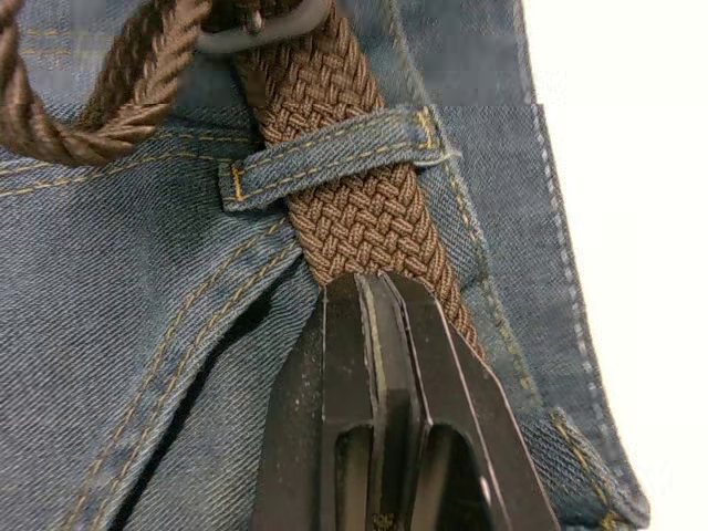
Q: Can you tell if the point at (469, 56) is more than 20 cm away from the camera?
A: no
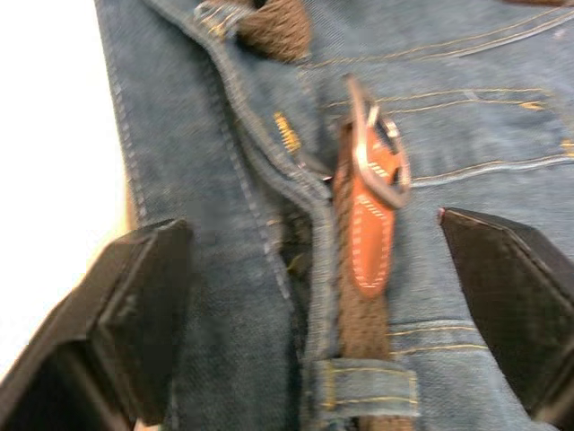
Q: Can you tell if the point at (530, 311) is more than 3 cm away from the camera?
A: yes
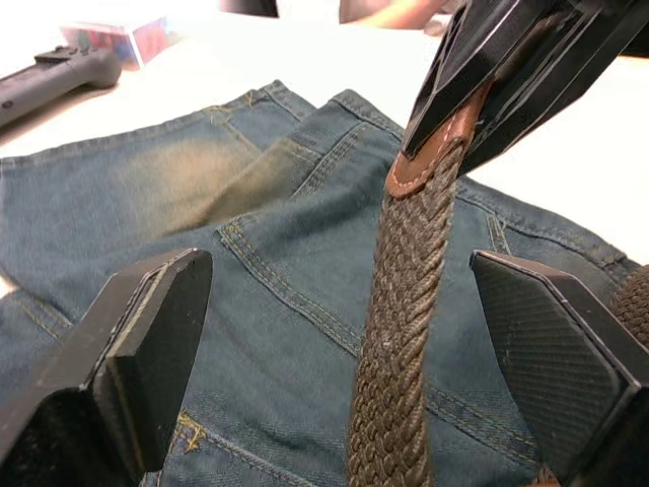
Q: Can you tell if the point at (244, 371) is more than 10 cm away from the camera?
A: yes
